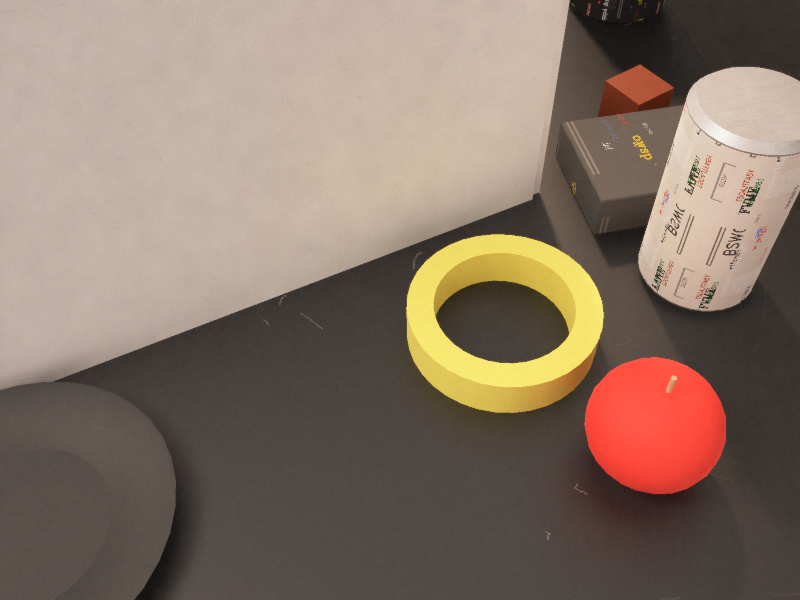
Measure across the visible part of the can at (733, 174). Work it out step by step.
Physical span ≈ 13.2 cm
Opposite edges: (692, 309), (766, 69)
Span in the image = √((766 - 692)² + (309 - 69)²) = 251 px
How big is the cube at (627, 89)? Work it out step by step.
Physical span ≈ 4.2 cm
Opposite edges: (603, 93), (668, 84)
Span in the image = √((668 - 603)² + (93 - 84)²) = 66 px
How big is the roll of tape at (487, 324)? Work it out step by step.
Physical span ≈ 10.2 cm
Opposite edges: (407, 324), (602, 324)
Span in the image = 602 - 407 = 195 px
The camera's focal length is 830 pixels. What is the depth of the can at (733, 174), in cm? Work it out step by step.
Distance = focal length × physical span / span in the image = 830 × 13.2 / 251 = 43.6 cm
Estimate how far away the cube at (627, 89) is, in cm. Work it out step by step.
Distance = focal length × physical span / span in the image = 830 × 4.2 / 66 = 52.8 cm
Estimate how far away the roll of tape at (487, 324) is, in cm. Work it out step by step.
Distance = focal length × physical span / span in the image = 830 × 10.2 / 195 = 43.4 cm
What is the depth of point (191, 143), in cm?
38.0
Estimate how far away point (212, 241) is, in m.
0.429
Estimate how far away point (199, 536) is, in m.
0.390
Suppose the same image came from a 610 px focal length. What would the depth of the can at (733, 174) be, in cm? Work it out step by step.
Distance = focal length × physical span / span in the image = 610 × 13.2 / 251 = 32.1 cm
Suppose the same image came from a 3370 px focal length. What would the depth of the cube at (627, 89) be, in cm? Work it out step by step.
Distance = focal length × physical span / span in the image = 3370 × 4.2 / 66 = 214.5 cm
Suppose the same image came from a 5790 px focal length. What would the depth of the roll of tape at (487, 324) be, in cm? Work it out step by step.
Distance = focal length × physical span / span in the image = 5790 × 10.2 / 195 = 302.9 cm
